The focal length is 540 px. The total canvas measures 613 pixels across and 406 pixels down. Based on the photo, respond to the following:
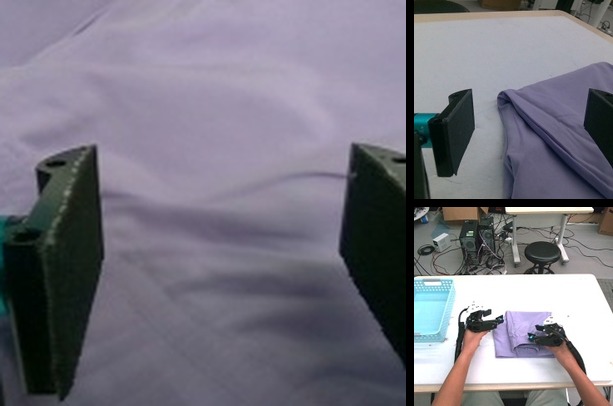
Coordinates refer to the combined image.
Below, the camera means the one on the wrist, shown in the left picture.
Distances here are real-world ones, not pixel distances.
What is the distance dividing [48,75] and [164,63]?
37 mm

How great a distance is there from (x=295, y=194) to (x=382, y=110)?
4.7 centimetres

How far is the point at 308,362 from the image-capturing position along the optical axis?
103mm

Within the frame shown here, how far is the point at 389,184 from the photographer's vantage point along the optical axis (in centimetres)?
9.1

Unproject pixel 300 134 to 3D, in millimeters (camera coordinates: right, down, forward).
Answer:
(28, -19, 157)

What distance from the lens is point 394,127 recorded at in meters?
0.158

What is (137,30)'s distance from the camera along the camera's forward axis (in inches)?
6.92

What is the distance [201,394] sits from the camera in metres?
0.112

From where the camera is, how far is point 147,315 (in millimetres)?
112

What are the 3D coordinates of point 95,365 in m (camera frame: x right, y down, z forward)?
(-0.021, 0.032, 0.104)

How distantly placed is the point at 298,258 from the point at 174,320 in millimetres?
35

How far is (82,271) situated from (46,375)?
0.018 m

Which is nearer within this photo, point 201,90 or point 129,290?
point 129,290

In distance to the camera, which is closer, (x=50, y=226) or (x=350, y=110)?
(x=50, y=226)

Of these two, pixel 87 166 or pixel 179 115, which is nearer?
pixel 87 166

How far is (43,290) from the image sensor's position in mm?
73

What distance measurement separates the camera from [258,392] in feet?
0.352

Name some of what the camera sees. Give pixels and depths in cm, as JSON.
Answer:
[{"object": "cloth", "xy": [248, 107], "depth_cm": 16.2}]
